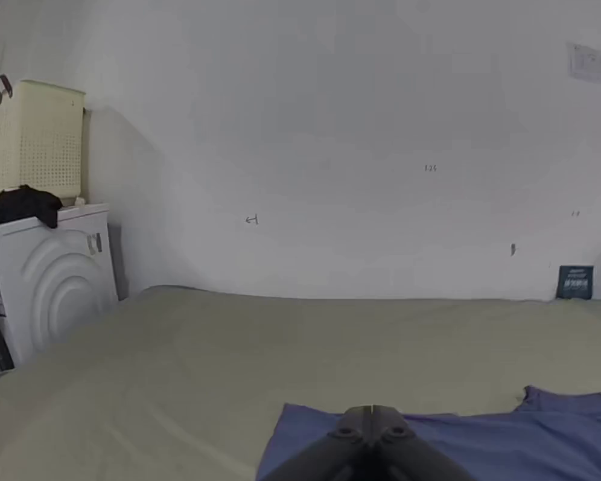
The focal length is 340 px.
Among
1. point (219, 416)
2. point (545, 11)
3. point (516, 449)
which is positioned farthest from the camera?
point (545, 11)

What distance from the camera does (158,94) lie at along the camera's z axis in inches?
50.28

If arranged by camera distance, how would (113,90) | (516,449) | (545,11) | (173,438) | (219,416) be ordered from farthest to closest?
(113,90)
(545,11)
(219,416)
(173,438)
(516,449)

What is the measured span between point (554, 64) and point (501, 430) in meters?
1.306

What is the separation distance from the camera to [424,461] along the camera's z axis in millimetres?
69

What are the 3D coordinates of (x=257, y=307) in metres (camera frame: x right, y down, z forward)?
(-0.142, 0.212, 1.089)

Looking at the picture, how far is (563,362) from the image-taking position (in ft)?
1.937

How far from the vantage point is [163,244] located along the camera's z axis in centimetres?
136.5

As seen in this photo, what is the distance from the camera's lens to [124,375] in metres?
0.669

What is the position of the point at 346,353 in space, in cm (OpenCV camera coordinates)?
(10.0, 26.2, 75.6)

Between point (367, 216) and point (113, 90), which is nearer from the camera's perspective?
point (367, 216)

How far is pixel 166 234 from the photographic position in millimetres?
1355

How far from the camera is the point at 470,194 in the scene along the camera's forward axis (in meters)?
1.101

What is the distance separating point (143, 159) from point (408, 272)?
114.9 centimetres

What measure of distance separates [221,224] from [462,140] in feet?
3.074

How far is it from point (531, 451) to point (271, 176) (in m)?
1.119

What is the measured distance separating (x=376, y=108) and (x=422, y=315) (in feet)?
2.363

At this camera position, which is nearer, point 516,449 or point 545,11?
point 516,449

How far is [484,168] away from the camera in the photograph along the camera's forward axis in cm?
107.7

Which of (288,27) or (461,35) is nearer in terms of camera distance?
(461,35)

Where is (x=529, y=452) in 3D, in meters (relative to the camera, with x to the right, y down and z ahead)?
(0.327, 0.319, 0.360)

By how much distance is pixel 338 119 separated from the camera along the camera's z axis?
45.57 inches

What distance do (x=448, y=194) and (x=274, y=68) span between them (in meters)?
0.785
